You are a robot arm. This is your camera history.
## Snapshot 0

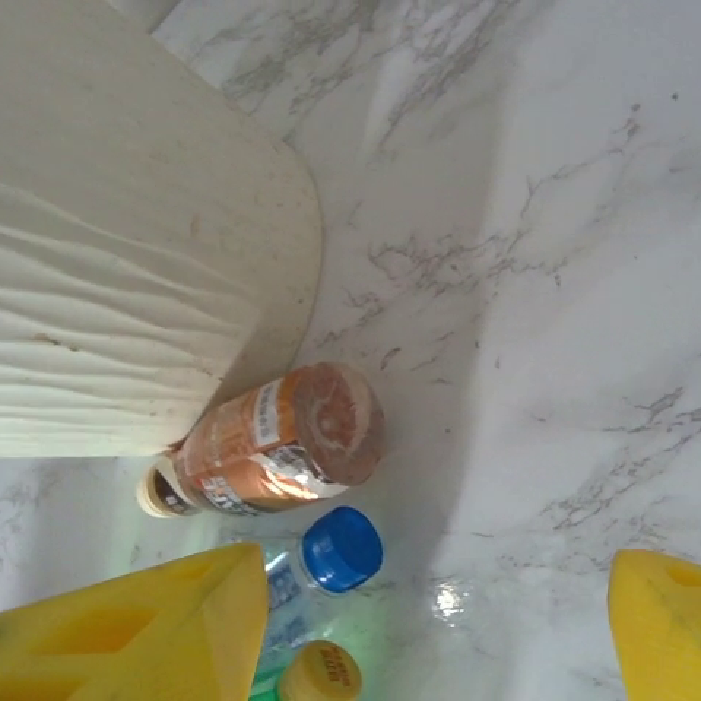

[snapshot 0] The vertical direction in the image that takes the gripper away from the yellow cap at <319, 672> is up.
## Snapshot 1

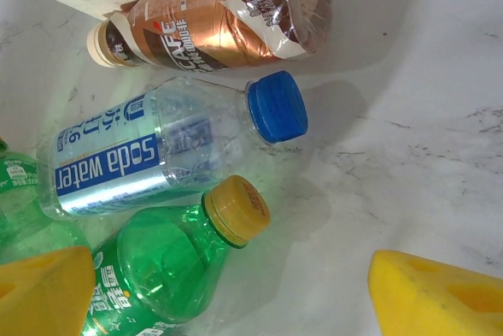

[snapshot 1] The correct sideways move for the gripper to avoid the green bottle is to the right.
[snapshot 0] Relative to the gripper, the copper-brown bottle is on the left.
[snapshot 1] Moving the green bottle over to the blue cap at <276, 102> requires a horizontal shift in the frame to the right.
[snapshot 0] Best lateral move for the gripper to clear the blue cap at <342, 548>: right.
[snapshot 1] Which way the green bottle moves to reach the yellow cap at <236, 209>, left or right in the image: right.
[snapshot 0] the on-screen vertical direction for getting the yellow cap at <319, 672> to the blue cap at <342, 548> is up
